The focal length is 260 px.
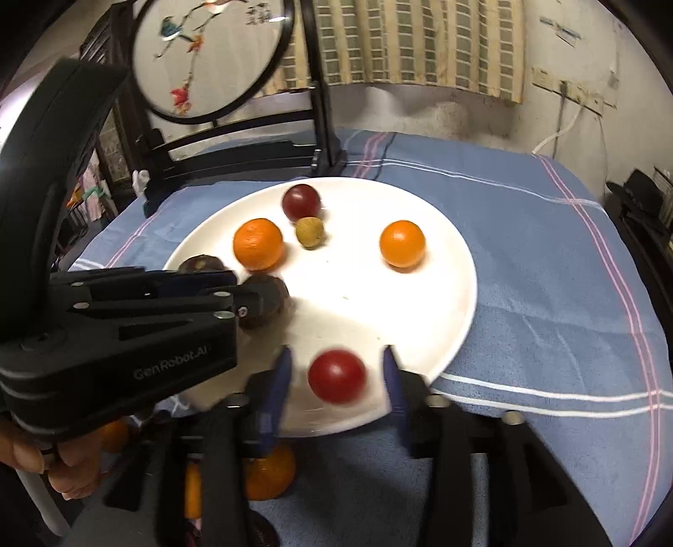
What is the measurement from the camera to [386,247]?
0.195 meters

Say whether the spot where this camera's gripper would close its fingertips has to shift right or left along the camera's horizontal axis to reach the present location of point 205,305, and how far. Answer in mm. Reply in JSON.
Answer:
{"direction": "left", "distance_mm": 49}

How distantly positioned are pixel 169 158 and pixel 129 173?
47.05 inches

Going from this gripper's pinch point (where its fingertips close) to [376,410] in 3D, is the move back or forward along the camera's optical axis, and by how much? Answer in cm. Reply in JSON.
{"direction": "back", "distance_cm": 1.9}

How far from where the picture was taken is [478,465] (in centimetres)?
10.7

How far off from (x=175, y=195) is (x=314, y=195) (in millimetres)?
328

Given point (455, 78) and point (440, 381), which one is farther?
point (455, 78)

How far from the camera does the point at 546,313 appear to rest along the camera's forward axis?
0.165 meters

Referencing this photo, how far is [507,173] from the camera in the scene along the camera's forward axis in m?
0.329

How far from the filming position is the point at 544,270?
19.4cm

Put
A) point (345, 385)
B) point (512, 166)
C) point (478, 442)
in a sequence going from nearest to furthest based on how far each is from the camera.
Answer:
point (478, 442)
point (345, 385)
point (512, 166)

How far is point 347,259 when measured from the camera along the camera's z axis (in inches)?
8.77

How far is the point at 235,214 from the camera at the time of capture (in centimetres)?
25.9

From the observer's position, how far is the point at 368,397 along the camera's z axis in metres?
0.131

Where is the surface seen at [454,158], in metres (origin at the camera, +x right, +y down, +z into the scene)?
(0.196, -0.216, 0.368)

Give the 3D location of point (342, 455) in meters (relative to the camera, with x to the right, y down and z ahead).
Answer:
(0.003, 0.095, 0.124)

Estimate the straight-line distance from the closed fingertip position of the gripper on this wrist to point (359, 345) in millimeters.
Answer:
41

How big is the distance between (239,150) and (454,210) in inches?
12.33

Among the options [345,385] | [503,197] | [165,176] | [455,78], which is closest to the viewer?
[345,385]

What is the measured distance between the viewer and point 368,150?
400mm

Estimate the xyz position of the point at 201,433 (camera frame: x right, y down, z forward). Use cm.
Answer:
(-4.0, 4.4, 6.0)

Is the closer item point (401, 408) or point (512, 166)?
point (401, 408)

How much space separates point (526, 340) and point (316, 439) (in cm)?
16.3

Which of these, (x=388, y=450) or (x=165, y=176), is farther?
(x=165, y=176)

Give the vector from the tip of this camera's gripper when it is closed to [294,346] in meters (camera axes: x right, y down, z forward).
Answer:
(-0.031, 0.004, 0.043)

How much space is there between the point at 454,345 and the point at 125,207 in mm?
2029
